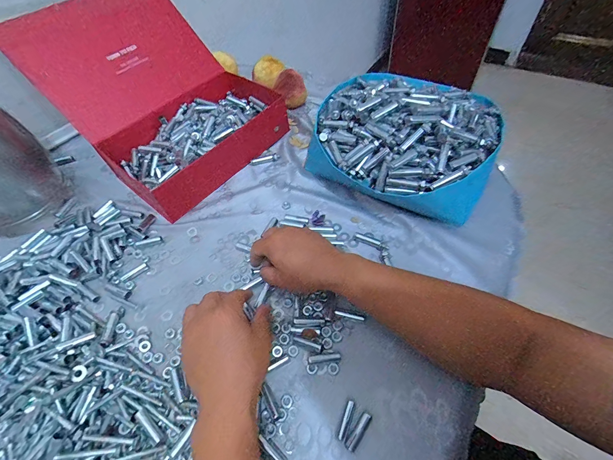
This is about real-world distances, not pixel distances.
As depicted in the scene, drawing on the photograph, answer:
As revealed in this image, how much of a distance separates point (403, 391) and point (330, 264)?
167 millimetres

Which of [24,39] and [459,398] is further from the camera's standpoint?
[24,39]

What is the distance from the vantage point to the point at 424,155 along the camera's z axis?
0.41 m

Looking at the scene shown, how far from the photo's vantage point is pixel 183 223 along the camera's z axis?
49.5cm

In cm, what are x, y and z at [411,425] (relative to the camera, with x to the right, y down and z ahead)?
(11.5, 21.5, 33.0)

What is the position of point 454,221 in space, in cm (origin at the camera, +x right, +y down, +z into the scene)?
(22.9, -1.4, 46.6)

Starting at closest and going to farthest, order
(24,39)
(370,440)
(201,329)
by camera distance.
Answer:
(201,329), (370,440), (24,39)

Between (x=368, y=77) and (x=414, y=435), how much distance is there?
53.9 centimetres

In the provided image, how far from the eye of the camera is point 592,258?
1.474 feet

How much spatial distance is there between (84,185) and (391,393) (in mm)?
622

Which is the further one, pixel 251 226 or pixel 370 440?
pixel 251 226

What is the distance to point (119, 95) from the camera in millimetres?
540

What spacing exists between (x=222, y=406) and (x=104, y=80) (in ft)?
1.87

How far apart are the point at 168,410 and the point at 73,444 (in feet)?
0.29

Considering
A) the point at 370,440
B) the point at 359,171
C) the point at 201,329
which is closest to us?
the point at 201,329

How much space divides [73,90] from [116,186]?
16.6cm

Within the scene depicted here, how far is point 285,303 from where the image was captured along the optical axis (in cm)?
40.7

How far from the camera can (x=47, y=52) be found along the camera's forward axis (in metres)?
0.49

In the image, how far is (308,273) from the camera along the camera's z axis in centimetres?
34.9

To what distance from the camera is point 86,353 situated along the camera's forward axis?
365 millimetres

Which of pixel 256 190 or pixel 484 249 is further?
pixel 256 190

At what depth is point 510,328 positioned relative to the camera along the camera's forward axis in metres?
0.29

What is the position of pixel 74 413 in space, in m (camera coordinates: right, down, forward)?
(-0.250, 0.198, 0.323)
